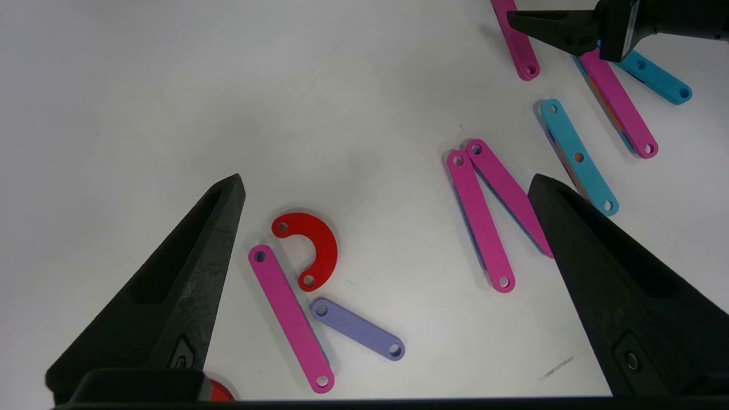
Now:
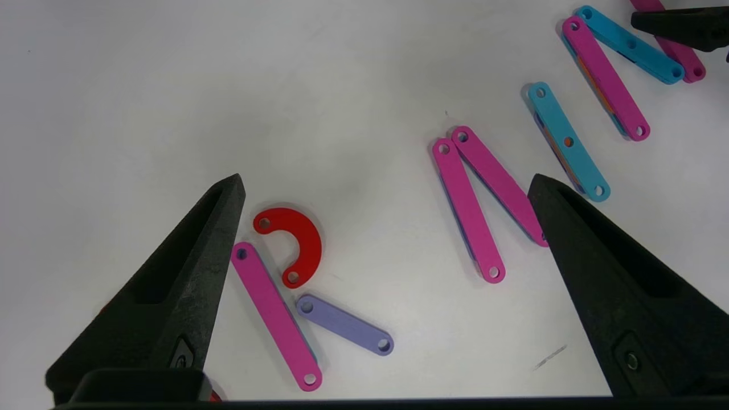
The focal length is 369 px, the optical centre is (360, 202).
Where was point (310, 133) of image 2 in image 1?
[329, 142]
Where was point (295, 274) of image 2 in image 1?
[310, 278]
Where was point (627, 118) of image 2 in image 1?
[636, 136]
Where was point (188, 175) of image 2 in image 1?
[210, 179]
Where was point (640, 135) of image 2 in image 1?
[648, 153]
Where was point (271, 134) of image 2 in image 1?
[291, 141]
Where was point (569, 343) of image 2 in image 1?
[576, 354]
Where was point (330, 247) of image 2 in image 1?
[345, 252]
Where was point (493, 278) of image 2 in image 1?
[503, 287]
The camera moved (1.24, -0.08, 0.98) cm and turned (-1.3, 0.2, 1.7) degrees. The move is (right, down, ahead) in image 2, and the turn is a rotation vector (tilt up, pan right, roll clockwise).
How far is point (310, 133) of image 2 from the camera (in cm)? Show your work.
Same point in image 1: (329, 142)
Lens distortion: small
With the camera's turn undone = (329, 142) rotated by (1.3, -0.2, -1.7) degrees = (326, 134)
Shift in x = 326 − 310 = 16 px
Pixels from centre = 326 − 360 = -34 px
Depth = (focal length × move right − pixels from centre × move ahead) / shift = (369 × 1.24 − (-34) × 0.98) / 16 = (457.56 − (-33.32)) / 16 = 490.88 / 16 = 30.7 cm
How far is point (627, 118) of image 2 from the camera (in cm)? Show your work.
Same point in image 1: (636, 136)
Lens distortion: small
With the camera's turn undone = (636, 136) rotated by (1.3, -0.2, -1.7) degrees = (633, 119)
Shift in x = 633 − 627 = 6 px, too small to triangulate
Estimated depth ≈ 32.6 cm
